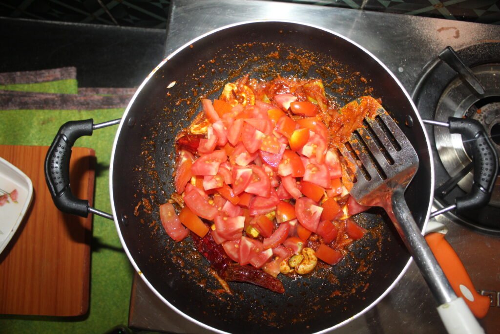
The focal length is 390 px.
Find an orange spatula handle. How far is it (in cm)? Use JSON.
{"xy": [457, 274], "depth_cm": 37.0}
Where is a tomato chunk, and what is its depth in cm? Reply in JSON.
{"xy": [172, 223], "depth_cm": 37.4}
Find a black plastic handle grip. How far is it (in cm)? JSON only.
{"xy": [63, 167], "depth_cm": 30.9}
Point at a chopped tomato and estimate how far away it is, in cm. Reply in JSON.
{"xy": [183, 170], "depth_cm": 37.9}
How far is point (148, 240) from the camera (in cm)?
36.3
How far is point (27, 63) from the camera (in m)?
0.496
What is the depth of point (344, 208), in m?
0.376
